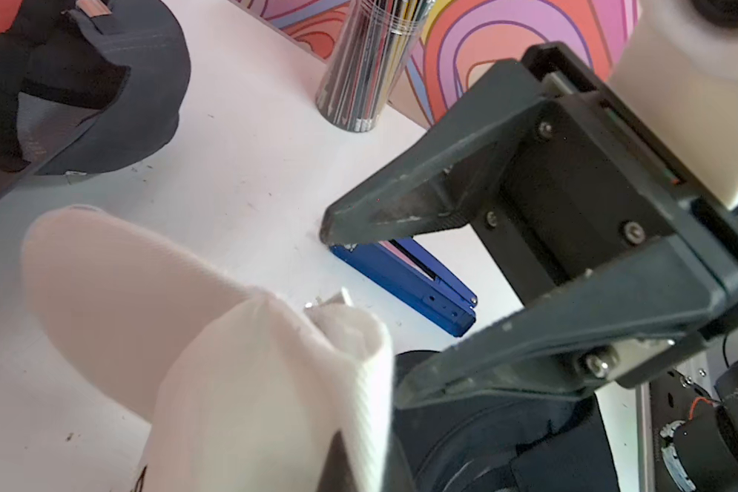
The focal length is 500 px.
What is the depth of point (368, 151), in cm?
60.2
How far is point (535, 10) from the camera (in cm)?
61.8
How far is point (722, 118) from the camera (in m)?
0.131
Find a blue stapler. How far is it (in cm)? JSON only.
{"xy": [403, 269], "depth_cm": 46.4}
